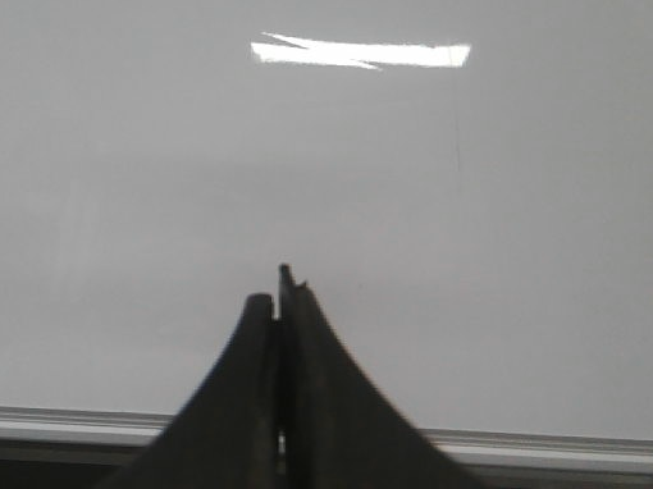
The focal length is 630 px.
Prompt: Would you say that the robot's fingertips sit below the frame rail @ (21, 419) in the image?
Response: No

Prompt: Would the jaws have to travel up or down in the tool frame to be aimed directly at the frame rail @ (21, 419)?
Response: Down

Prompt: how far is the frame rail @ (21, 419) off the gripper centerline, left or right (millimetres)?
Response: Left: 147 mm

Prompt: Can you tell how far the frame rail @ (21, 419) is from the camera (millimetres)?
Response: Approximately 362 mm

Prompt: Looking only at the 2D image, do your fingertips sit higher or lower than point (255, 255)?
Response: Lower

